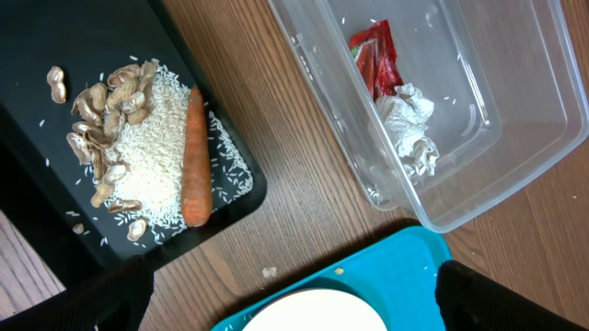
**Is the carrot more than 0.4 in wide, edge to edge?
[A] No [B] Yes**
B

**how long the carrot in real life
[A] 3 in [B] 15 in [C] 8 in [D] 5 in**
D

